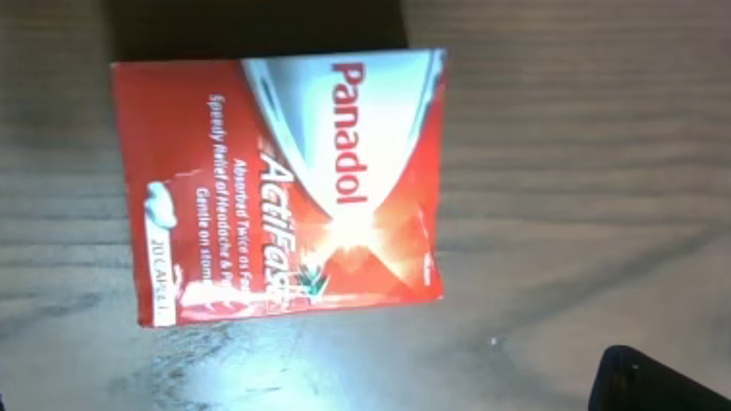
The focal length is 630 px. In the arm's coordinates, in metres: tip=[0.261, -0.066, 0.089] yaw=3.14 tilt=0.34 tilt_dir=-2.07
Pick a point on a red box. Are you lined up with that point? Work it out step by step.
Red box: at (282, 147)
Where the gripper would land: (230, 246)
Offset right in the picture: about 0.013 m
Offset up in the picture: about 0.026 m
Picture right, in the arm's axes = (cos(yaw), sin(yaw)) = (cos(3.14), sin(3.14)) = (-1.000, 0.002)
Picture up, in the arm's axes = (-sin(yaw), cos(yaw)) = (-0.002, -1.000)
Move = offset right * picture right + offset up * picture up = 0.013 * (-1.000, 0.002) + 0.026 * (-0.002, -1.000) = (-0.013, -0.026) m
New position = tip + move = (0.261, -0.066) + (-0.013, -0.026) = (0.248, -0.092) m
Distance to move = sqrt((-0.013)^2 + (-0.026)^2) = 0.029 m
Lined up (within 0.02 m)? 0.029 >= 0.02, so no
